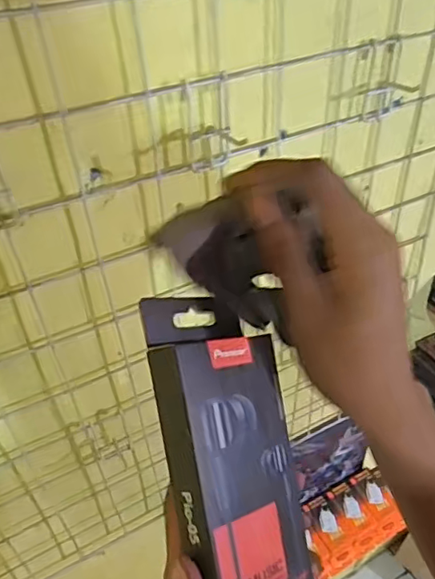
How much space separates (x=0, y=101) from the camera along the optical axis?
1.272ft

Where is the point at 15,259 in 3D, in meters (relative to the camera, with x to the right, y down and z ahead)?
(-0.142, -0.016, 0.437)

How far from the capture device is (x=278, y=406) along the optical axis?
291 millimetres

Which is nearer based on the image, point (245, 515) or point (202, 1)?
point (245, 515)

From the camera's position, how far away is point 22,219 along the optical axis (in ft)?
1.380

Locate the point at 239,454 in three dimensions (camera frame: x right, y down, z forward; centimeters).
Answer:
(1.1, 8.1, 26.1)

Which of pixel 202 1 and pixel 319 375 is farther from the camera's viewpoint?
pixel 202 1

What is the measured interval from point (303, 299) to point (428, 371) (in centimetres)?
61.3

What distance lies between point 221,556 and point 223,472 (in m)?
0.039

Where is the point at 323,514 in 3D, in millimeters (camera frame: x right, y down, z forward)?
(189, 406, 932)

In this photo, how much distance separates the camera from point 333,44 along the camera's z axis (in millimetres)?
483

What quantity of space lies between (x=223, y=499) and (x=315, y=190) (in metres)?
0.151

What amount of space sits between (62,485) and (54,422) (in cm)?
10.0

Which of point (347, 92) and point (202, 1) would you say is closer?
point (202, 1)

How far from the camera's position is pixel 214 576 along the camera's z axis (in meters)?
0.239

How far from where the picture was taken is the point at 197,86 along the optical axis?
0.453 meters

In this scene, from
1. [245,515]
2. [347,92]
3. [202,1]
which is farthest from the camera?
[347,92]

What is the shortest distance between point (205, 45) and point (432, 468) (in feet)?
1.076

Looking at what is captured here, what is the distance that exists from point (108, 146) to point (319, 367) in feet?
0.801

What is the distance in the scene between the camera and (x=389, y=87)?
1.752 feet

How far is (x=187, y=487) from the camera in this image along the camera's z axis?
0.812 ft

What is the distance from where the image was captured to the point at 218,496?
0.811 feet

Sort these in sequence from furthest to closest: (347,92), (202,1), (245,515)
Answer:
(347,92) → (202,1) → (245,515)
